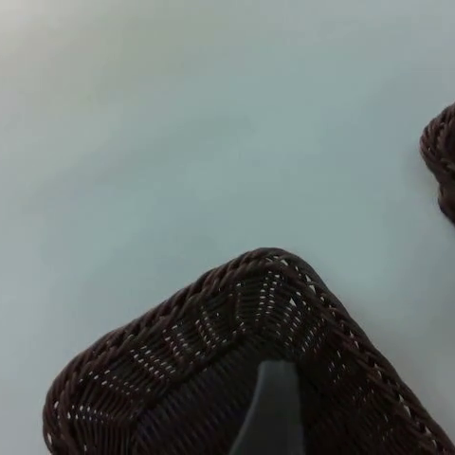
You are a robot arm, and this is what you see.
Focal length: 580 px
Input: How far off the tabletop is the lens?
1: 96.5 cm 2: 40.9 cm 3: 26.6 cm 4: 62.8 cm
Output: 2
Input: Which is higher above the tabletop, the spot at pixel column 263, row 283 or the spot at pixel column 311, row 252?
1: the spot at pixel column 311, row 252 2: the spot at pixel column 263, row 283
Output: 2
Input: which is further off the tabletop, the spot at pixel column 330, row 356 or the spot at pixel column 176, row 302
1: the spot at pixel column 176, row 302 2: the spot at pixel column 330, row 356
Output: 1
